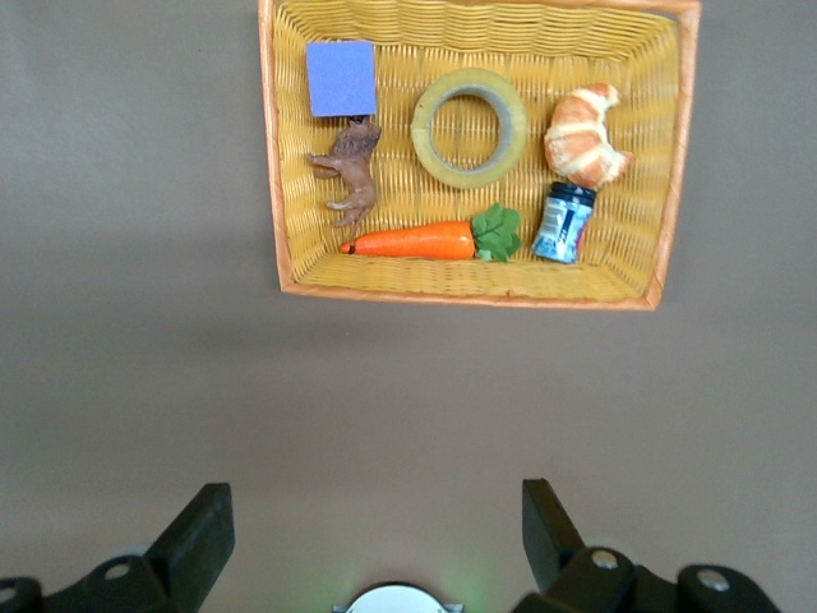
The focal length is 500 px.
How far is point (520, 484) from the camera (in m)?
0.632
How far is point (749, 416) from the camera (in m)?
0.606
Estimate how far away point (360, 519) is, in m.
0.646
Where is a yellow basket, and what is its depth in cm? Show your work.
Position in the image: (552, 47)
Edges: (268, 154), (684, 154)
Size in the image = 684 - 268 = 416 px
Actual size: about 39.3 cm
Distance from the camera = focal length * actual size / size in the image = 500 * 39.3 / 416 = 47.2 cm
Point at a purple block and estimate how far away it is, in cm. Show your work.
Position in the image: (338, 67)
Edges: (308, 80), (375, 77)
Size in the image = sqrt((375 - 308)^2 + (80 - 77)^2) = 67 px
Actual size: about 5.9 cm
Distance from the camera = focal length * actual size / size in the image = 500 * 5.9 / 67 = 44.0 cm
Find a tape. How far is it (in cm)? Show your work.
Position in the image: (483, 83)
Edges: (469, 68), (469, 187)
Size in the image = 187 - 68 = 119 px
Actual size: about 10.9 cm
Distance from the camera = focal length * actual size / size in the image = 500 * 10.9 / 119 = 45.8 cm
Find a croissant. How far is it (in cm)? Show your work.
Position in the image: (580, 153)
Edges: (574, 89), (595, 189)
Size in the image = sqrt((595 - 574)^2 + (189 - 89)^2) = 102 px
Actual size: about 9.9 cm
Distance from the camera = focal length * actual size / size in the image = 500 * 9.9 / 102 = 48.5 cm
